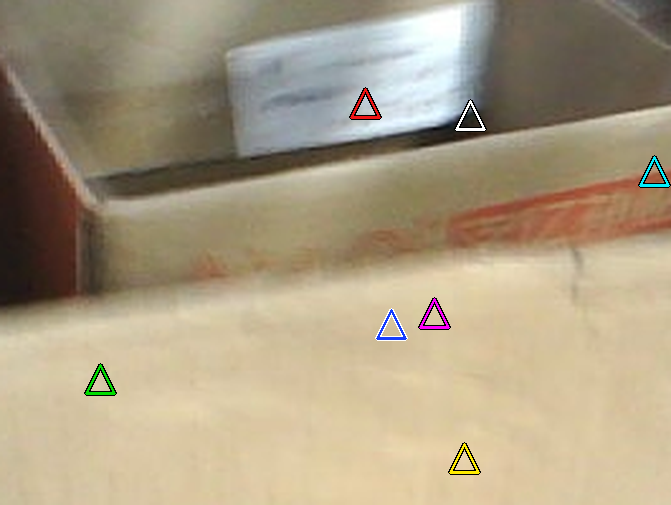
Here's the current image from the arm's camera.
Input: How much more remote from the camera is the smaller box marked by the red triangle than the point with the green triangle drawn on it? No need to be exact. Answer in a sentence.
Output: From the viewpoint, the smaller box marked by the red triangle is farther than the point with the green triangle drawn on it by approximately 10 inches.
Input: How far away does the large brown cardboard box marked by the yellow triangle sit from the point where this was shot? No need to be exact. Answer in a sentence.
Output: The estimated depth of the large brown cardboard box marked by the yellow triangle from the camera is 10 inches.
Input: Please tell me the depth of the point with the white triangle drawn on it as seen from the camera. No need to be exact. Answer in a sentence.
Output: Seen from the camera, the point with the white triangle drawn on it lies at a depth of 20 inches.
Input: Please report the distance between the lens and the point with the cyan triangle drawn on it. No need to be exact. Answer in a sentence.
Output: From where the picture was taken, the point with the cyan triangle drawn on it is about 15 inches away.
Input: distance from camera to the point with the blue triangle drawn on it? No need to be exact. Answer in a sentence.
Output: The point with the blue triangle drawn on it appears at a camera distance of 9 inches.
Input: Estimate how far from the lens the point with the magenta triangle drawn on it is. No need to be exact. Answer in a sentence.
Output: The camera is separated from the point with the magenta triangle drawn on it by 9 inches.
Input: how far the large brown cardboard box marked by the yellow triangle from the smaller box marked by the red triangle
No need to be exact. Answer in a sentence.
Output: distance from the large brown cardboard box marked by the yellow triangle to the smaller box marked by the red triangle is roughly 10 inches
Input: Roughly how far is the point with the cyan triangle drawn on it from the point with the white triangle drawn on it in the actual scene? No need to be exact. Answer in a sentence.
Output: The vector from the point with the cyan triangle drawn on it to the point with the white triangle drawn on it has a length of 5 inches.
